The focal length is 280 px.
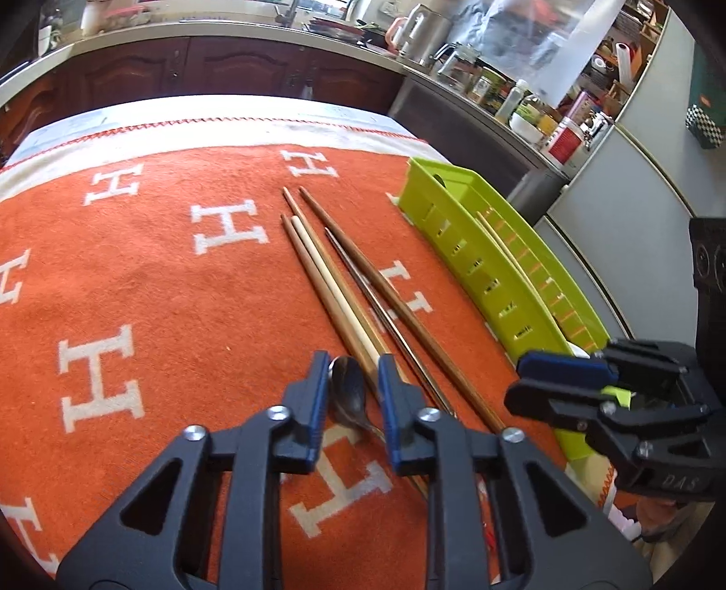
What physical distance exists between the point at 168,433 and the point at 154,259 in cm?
9.2

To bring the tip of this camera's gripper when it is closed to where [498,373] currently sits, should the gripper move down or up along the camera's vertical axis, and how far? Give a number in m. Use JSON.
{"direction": "down", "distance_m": 0.026}

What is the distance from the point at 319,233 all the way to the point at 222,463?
15.3 centimetres

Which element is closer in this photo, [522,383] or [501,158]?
[522,383]

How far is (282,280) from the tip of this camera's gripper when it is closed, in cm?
5.8

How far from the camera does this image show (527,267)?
0.832 feet

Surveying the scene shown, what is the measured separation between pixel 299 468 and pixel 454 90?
1067 millimetres

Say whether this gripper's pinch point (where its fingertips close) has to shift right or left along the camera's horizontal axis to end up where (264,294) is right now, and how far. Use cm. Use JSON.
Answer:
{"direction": "left", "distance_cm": 4.7}

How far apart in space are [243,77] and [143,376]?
836 mm

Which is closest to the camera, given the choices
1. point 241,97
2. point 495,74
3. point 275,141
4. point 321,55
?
point 275,141

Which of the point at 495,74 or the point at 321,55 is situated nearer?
the point at 321,55

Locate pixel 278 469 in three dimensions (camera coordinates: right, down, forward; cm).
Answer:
(-2.2, 5.3, 6.5)

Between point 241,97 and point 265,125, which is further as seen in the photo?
point 241,97

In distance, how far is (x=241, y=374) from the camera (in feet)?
0.365

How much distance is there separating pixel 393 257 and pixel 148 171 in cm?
20.5

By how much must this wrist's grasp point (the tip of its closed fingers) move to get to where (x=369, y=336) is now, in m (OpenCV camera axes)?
(0.007, -0.009, 0.010)

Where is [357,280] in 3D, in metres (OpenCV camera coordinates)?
(0.001, -0.003, 0.170)

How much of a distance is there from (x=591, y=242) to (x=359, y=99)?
86.6cm

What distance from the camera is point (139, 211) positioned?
0.137 m

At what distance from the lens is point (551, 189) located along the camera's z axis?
59.5 cm

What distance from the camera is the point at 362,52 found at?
67.5 centimetres

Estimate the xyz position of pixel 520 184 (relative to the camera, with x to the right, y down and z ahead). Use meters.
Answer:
(0.435, -0.265, 0.608)

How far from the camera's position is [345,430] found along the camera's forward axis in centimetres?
11.3

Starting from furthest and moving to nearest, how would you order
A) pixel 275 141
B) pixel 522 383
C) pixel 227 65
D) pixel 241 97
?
pixel 227 65, pixel 241 97, pixel 275 141, pixel 522 383

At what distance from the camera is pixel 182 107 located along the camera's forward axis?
0.247m

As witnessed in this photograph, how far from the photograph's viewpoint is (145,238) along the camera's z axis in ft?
0.422

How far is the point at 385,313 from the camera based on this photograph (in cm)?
15.9
